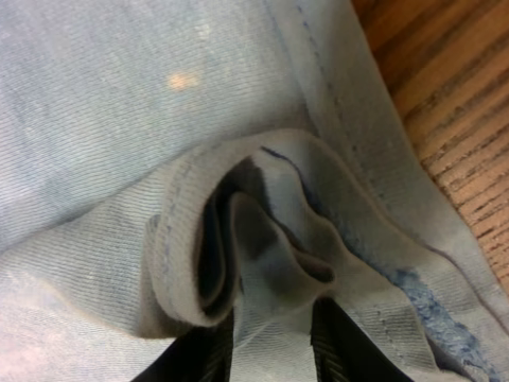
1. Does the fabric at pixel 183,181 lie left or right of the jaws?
left
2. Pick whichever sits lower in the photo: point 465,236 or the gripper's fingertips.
the gripper's fingertips
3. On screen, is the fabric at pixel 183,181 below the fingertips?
no
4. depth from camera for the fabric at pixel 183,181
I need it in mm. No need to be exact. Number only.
76
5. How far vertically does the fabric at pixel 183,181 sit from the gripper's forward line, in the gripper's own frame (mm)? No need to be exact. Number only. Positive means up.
41
